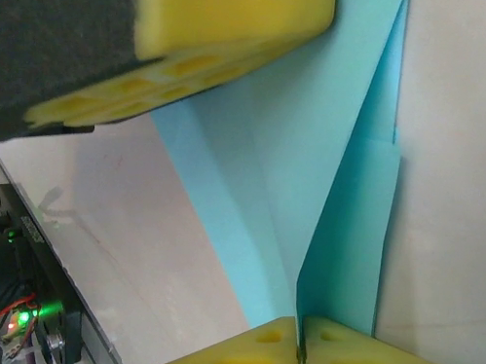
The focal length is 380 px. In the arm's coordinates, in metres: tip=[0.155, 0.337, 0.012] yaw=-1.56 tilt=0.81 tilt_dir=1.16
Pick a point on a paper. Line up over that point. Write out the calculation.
Paper: at (348, 210)
Spot straight below the gripper: (310, 331)
Gap right in the picture ≈ 0.011 m
Gap up in the picture ≈ 0.034 m
Picture right, in the arm's axes = (cos(yaw), sin(yaw)) = (cos(-1.56), sin(-1.56)) = (0.011, -1.000)
Picture up, in the arm's axes = (-sin(yaw), cos(yaw)) = (1.000, 0.011)
Move = gap right × picture right + gap up × picture up = 0.011 × (0.011, -1.000) + 0.034 × (1.000, 0.011) = (0.034, -0.011) m
Goal = tip + move = (0.155, 0.337) + (0.034, -0.011) = (0.189, 0.326) m
Length of the move = √(0.034² + (-0.011)²) = 0.036 m
Lined up already (within 0.02 m)? 0.036 ≥ 0.02, so no
